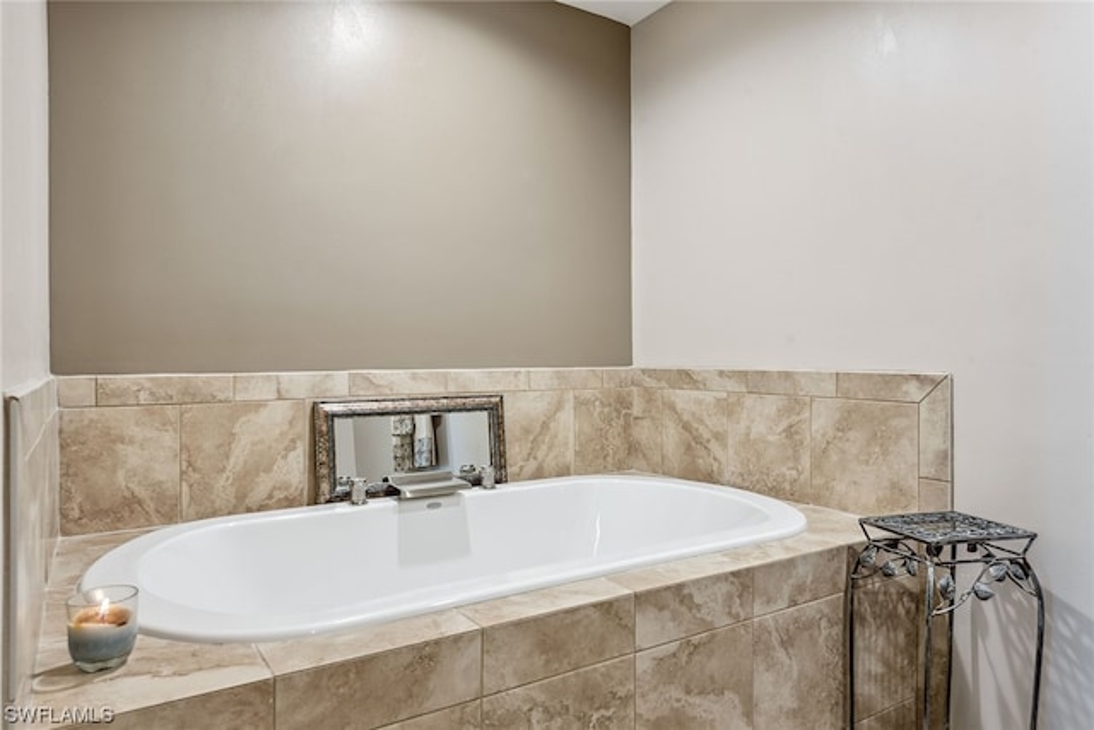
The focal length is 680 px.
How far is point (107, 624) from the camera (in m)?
1.003
